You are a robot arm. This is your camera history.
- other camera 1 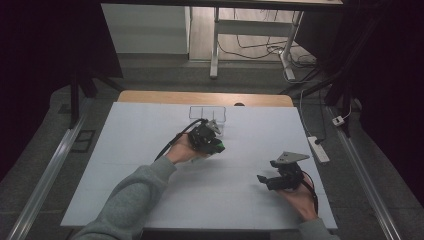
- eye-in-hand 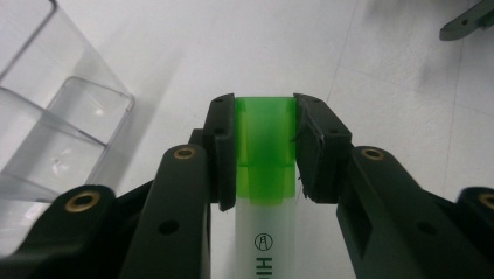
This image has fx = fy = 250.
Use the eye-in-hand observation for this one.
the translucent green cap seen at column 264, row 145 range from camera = 0.104 meters.
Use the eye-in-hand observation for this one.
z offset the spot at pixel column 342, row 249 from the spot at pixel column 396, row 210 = 0.096 meters.
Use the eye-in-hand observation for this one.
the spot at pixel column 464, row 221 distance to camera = 0.062 meters.
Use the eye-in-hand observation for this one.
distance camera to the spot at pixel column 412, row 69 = 0.201 meters.
